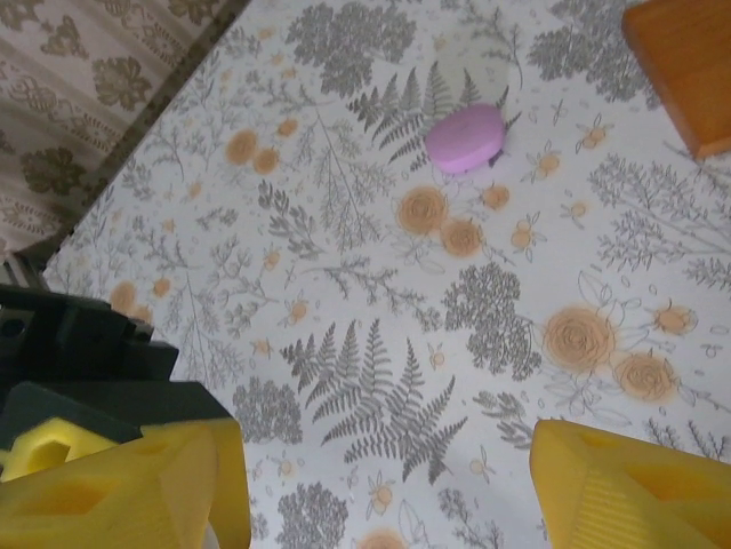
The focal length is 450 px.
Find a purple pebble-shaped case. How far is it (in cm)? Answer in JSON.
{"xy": [465, 137], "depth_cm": 32.6}
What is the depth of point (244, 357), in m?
0.383
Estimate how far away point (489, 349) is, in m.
0.304
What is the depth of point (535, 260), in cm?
30.8
